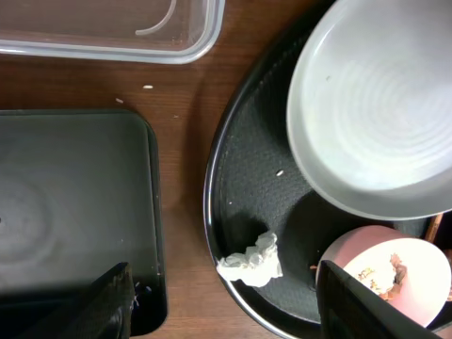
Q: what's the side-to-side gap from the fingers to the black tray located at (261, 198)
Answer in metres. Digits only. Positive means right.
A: 0.030
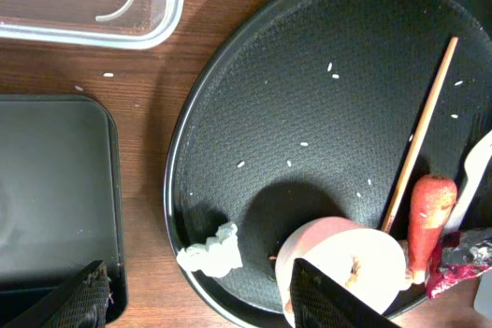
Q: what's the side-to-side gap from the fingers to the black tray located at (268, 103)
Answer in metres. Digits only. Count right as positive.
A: 0.055
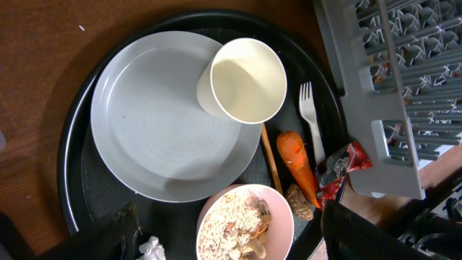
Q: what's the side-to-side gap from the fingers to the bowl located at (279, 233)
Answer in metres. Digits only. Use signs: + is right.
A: 0.061
